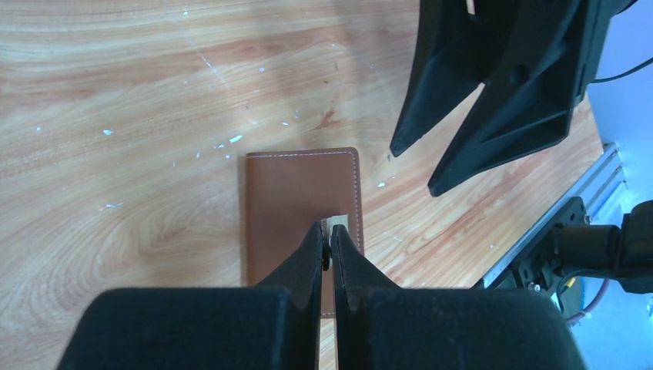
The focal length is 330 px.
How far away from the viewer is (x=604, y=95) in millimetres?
575

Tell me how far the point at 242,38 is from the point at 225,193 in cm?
10.7

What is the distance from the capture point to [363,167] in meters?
0.272

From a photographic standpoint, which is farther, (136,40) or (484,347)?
(136,40)

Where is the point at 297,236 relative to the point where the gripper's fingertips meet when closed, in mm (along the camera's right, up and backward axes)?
(-21, -11, -55)

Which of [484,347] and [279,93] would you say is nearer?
[484,347]

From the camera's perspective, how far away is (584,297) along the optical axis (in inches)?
17.82

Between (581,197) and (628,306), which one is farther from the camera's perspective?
(628,306)

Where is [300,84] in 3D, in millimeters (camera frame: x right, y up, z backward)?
(-24, 77, -247)

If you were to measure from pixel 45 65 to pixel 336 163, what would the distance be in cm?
16.1

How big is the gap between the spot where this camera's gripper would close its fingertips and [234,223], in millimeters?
88

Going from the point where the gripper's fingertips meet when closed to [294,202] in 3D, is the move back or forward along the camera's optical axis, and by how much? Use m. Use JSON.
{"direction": "forward", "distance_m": 0.058}

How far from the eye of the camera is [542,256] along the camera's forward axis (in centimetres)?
39.2

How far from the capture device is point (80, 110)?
0.173 m

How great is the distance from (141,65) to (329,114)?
0.422 ft

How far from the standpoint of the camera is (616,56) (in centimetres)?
54.2

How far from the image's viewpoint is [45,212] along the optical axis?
6.36 inches

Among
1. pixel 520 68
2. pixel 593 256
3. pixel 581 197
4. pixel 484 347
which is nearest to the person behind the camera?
pixel 484 347

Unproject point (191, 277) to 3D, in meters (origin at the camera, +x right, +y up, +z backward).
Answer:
(-0.083, -0.052, -0.195)

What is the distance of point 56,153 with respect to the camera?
0.545 feet

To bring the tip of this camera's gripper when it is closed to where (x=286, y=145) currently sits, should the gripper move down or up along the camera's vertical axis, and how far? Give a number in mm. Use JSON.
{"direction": "up", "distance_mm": 49}

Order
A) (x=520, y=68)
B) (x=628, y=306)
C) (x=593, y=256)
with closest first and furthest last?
1. (x=520, y=68)
2. (x=593, y=256)
3. (x=628, y=306)

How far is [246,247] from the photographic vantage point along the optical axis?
0.214 metres

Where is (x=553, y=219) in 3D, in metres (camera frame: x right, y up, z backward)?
(0.288, -0.040, -0.429)

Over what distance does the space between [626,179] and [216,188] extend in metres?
0.729

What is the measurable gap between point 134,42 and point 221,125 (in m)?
0.066

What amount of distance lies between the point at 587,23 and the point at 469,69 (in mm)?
80
